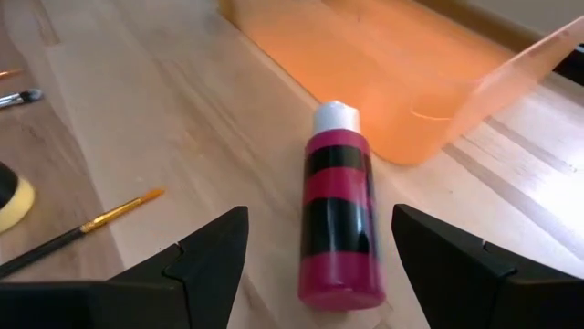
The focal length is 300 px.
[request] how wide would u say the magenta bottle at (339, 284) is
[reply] roughly 2.9 cm
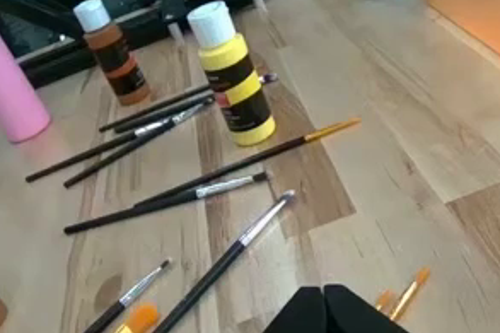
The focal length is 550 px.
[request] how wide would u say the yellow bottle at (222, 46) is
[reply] roughly 3.3 cm
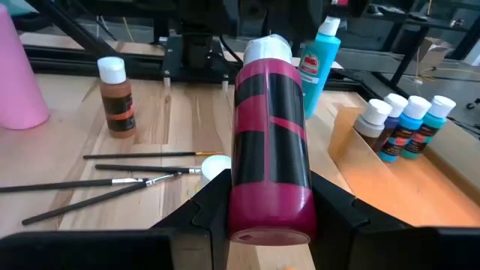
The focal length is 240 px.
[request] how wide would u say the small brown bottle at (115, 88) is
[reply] roughly 3.3 cm
